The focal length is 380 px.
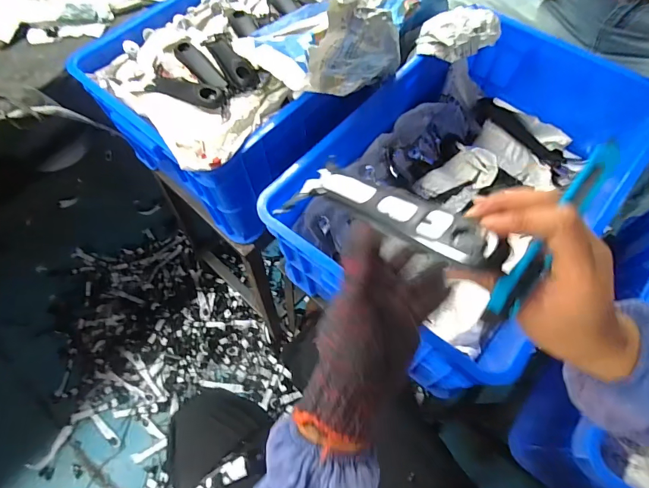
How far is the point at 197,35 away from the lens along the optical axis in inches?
25.52

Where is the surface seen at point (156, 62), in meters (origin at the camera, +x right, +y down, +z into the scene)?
(-0.277, -0.299, 0.622)

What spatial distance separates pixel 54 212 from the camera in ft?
4.223

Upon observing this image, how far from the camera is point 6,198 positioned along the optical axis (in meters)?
1.164

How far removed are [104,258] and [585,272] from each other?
1.360 m

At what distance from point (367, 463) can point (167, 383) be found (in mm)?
924

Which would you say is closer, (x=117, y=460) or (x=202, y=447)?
(x=202, y=447)

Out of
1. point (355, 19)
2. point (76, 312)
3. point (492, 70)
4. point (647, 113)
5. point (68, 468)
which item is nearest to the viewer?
point (355, 19)

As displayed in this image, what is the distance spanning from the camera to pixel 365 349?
265 mm

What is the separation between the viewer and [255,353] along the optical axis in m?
1.079

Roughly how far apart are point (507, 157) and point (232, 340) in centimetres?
84.3

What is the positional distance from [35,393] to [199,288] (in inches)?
20.07

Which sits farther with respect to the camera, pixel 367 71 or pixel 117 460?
pixel 117 460

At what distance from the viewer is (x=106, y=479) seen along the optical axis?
982 mm

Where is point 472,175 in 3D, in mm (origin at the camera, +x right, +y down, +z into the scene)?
(255, -117, 648)

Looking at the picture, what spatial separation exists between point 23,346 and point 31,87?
798 millimetres

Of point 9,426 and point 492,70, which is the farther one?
point 9,426

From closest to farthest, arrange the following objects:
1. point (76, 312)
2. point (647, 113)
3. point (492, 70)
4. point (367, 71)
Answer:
1. point (367, 71)
2. point (647, 113)
3. point (492, 70)
4. point (76, 312)

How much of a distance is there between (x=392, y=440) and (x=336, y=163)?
371mm

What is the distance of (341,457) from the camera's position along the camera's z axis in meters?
0.270

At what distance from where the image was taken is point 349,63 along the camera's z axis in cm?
46.1

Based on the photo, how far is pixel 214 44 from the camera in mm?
643

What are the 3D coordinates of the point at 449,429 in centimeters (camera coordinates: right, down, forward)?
(32.7, 48.7, 98.9)
